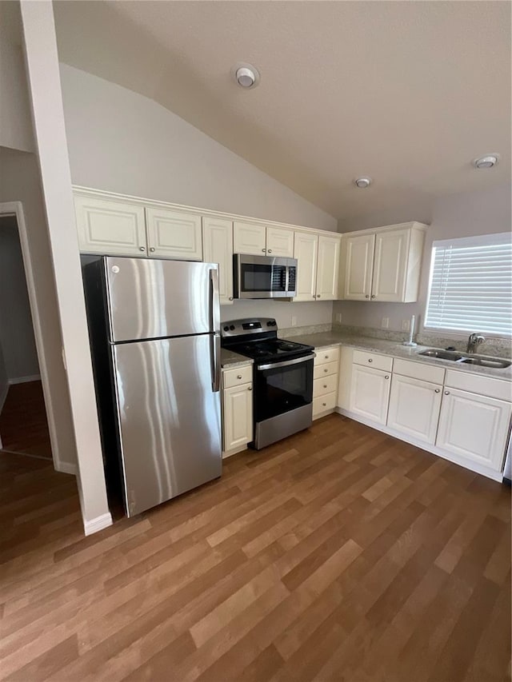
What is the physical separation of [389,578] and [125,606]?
4.58ft

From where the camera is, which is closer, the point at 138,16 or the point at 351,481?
the point at 138,16

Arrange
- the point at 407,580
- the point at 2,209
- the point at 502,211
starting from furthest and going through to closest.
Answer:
1. the point at 502,211
2. the point at 2,209
3. the point at 407,580

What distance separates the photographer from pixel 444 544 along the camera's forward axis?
1.79m

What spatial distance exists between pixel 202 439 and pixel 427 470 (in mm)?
1943

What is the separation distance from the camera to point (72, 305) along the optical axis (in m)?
1.61

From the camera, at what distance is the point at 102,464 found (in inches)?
72.7

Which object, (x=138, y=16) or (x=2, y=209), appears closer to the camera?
(x=138, y=16)

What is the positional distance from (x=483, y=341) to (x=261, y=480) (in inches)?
97.1

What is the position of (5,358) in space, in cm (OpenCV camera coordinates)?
(-379, 27, 434)

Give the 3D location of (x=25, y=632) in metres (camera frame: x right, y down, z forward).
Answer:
(-1.06, 1.35, 1.32)

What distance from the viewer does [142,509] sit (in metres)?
1.96

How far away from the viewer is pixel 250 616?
1396 mm

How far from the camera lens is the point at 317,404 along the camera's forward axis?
10.6ft

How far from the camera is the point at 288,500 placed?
6.98 ft

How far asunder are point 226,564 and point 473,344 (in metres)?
2.83

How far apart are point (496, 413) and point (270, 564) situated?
2050 millimetres

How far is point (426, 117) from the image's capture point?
2.02m

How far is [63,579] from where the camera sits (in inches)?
61.7

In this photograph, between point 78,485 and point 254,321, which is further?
point 254,321

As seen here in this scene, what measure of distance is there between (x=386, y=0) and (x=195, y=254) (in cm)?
180

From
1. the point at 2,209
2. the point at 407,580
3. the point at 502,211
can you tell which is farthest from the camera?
the point at 502,211

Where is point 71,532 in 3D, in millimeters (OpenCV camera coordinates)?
(-1198, 1247, 1864)
